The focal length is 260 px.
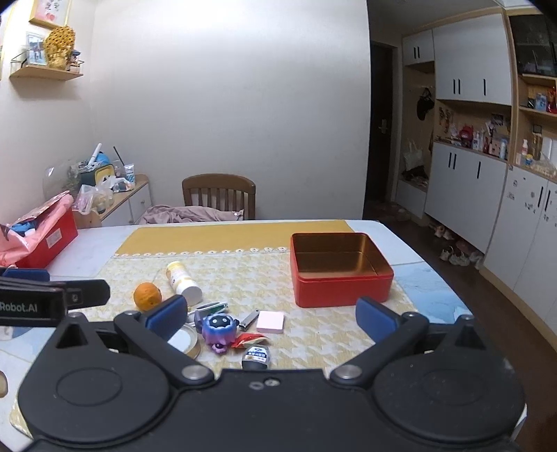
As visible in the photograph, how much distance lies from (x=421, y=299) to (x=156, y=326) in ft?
1.687

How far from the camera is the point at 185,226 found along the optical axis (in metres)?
0.786

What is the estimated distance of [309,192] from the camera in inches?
59.09

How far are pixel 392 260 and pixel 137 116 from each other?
4.618 feet

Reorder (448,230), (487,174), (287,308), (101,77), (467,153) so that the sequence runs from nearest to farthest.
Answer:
(287,308) < (101,77) < (487,174) < (467,153) < (448,230)

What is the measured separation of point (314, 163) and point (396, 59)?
2.412 meters

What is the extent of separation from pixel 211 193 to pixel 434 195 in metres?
2.247

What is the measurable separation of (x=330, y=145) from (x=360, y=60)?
0.564m

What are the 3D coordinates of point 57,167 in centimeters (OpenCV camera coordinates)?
(-95.2, -30.9, 81.9)

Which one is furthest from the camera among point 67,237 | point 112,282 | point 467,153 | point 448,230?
point 448,230

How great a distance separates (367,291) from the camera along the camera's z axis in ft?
1.448

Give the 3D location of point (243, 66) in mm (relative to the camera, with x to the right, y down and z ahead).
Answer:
(-158, -906, 1158)

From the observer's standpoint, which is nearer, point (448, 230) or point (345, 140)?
point (345, 140)

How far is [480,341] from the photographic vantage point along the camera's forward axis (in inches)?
2.38

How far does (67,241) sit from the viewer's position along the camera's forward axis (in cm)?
67.7

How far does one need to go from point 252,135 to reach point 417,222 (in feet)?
7.434

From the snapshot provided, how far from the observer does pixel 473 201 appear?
5.766ft

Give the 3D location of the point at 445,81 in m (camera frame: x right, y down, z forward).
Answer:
(1.684, -1.522, 1.758)

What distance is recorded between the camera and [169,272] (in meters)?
0.491

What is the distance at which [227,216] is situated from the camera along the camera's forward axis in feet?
3.917

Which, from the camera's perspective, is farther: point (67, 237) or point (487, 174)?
point (487, 174)

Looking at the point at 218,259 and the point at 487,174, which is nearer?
the point at 218,259

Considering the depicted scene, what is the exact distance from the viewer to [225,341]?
35.3 cm
